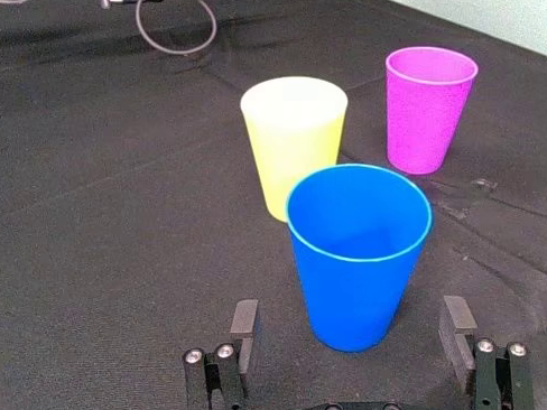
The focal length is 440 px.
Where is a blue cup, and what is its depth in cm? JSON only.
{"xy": [359, 219], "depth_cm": 23.5}
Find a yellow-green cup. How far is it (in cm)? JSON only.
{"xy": [294, 114], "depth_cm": 28.5}
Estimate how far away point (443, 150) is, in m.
0.33
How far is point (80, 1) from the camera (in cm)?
66.7
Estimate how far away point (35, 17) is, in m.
0.61
